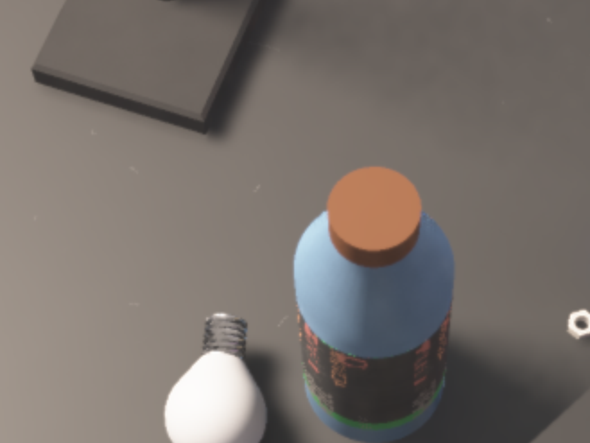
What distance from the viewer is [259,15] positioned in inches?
29.67

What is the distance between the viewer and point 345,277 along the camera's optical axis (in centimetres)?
56.3

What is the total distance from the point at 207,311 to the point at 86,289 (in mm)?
50

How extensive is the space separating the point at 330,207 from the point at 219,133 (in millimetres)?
189

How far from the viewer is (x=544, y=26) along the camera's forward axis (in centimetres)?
74.9

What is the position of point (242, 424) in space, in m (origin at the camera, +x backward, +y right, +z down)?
(-0.637, -0.019, 0.075)

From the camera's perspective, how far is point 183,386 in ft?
2.110

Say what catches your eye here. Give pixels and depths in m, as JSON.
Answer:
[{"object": "bulb", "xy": [217, 399], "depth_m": 0.635}]

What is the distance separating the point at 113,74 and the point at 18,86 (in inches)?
1.82

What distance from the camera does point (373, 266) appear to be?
553 millimetres

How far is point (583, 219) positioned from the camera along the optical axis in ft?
2.314

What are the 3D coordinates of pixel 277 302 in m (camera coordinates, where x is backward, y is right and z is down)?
(-0.694, -0.007, 0.033)

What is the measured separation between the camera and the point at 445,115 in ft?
2.397

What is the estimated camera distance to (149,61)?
73.1 centimetres
